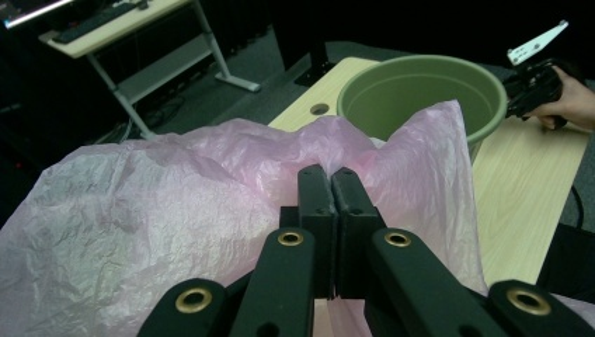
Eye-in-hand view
Determine whether the point at 198,37 is located at a distance greater than 140 cm from the camera.
Answer: Yes
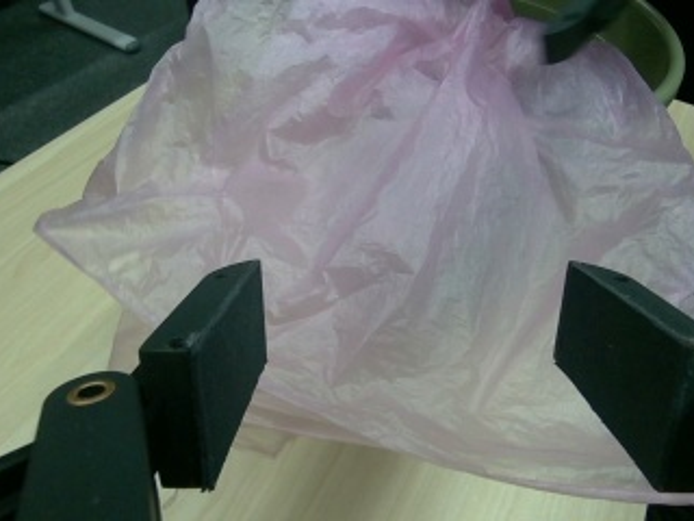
Determine whether the point at 14,105 is located at a distance greater than 300 cm from the camera.
Answer: No
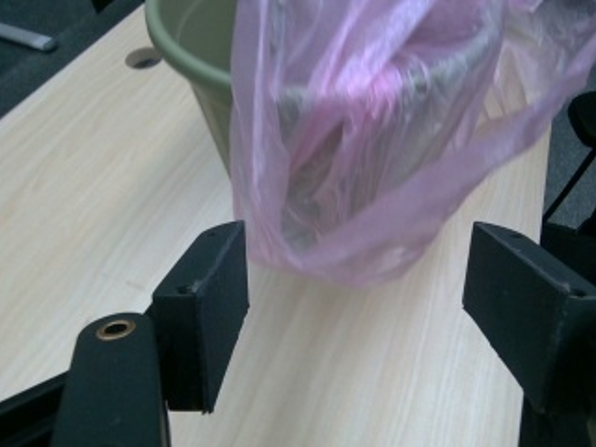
Determine whether the point at 261,403 is located at a distance greater than 20 cm from the camera.
Answer: Yes
